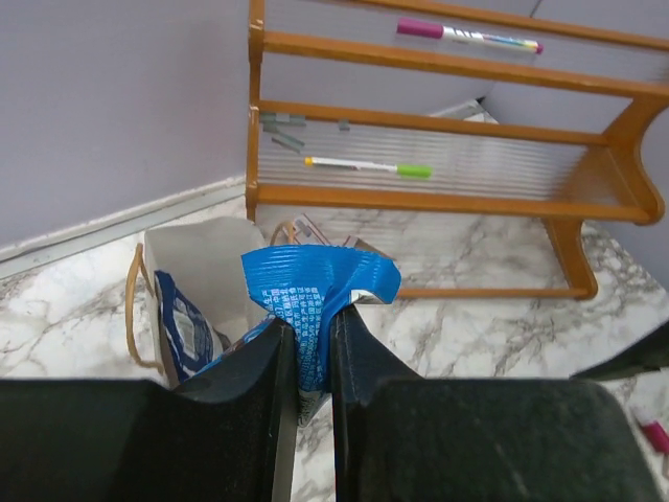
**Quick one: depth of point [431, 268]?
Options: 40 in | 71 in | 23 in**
23 in

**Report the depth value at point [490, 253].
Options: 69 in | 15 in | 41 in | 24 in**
24 in

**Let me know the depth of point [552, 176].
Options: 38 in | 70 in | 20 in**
20 in

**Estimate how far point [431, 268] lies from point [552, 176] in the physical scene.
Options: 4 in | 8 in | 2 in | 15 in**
8 in

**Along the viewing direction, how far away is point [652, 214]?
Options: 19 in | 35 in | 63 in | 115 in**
19 in

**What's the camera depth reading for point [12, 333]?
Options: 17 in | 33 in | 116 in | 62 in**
17 in

